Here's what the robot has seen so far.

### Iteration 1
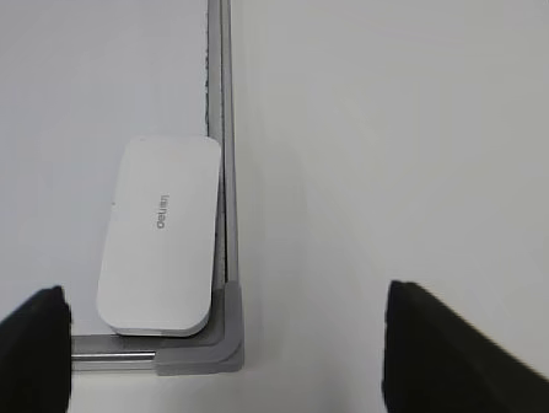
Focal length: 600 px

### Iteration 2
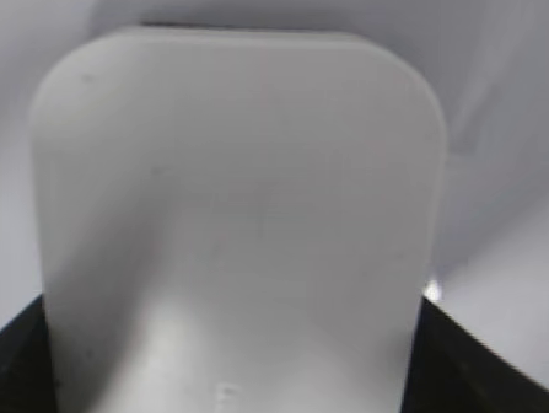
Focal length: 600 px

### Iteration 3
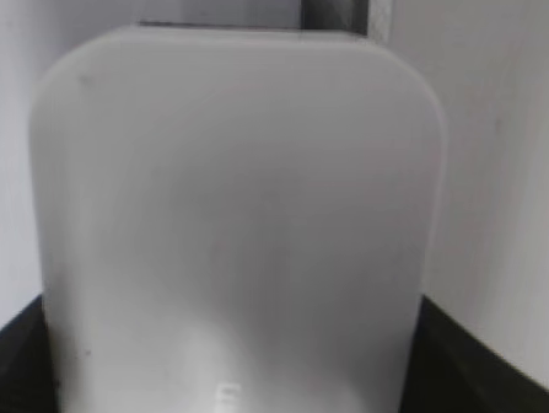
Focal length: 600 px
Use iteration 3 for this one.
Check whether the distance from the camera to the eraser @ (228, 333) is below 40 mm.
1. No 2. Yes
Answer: 1
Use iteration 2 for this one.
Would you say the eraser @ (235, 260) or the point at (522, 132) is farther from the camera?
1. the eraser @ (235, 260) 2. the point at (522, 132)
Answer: 2
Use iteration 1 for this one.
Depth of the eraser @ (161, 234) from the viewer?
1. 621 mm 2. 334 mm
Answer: 2
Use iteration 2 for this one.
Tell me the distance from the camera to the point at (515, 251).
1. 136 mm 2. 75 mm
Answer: 1
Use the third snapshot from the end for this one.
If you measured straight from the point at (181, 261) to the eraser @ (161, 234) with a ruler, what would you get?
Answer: 21 mm
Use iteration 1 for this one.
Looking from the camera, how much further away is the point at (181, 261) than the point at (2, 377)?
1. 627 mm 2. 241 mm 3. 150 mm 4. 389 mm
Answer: 2
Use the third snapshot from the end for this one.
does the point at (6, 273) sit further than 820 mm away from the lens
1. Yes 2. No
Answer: 2
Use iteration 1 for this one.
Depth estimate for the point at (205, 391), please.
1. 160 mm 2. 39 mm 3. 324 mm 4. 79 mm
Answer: 3
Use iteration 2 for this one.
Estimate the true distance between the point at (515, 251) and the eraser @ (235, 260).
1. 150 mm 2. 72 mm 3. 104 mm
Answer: 2
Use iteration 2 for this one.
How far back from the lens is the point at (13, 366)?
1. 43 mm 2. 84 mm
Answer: 2
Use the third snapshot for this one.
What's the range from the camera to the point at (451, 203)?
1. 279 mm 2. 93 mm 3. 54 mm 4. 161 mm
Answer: 4
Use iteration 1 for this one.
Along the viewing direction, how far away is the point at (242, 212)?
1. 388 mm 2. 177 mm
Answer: 1
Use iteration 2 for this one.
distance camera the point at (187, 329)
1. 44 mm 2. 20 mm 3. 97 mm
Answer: 3
